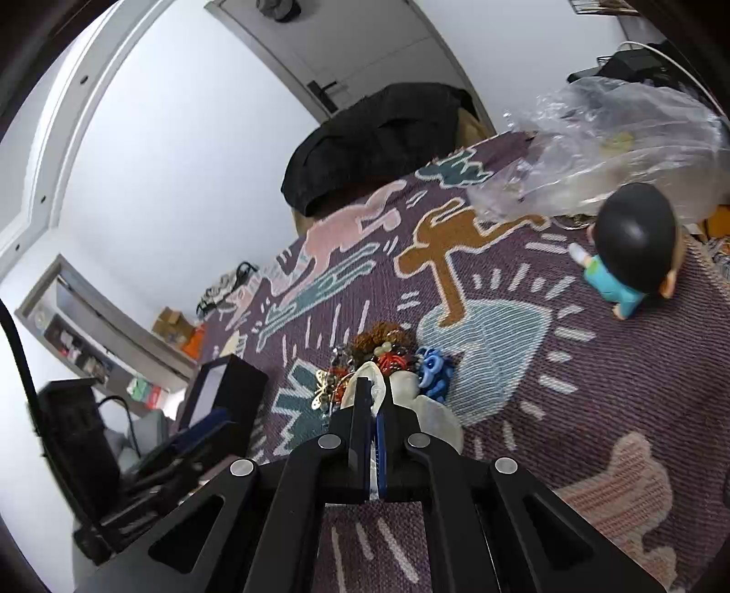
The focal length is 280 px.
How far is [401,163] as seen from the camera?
0.53 m

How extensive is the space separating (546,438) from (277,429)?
0.26 meters

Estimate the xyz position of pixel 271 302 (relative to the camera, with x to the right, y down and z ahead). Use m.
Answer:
(-0.178, -0.022, 0.487)

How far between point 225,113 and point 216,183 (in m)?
0.48

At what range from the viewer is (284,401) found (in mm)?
298

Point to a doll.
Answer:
(634, 247)

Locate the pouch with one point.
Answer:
(402, 392)

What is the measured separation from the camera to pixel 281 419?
0.933 feet

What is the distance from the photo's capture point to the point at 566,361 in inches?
5.99

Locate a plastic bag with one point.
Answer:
(616, 151)

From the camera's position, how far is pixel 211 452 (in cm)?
13.6

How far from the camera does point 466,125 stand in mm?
468

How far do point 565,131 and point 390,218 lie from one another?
0.928ft

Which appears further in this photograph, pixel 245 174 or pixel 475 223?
pixel 245 174

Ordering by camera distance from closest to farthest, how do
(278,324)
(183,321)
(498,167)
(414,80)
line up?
(498,167), (278,324), (414,80), (183,321)

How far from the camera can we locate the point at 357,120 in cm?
54.8

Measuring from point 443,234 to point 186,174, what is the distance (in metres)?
1.90

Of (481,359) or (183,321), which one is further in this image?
(183,321)

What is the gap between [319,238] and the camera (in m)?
0.48

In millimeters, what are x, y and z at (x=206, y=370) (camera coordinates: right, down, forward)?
(-245, 84, 367)
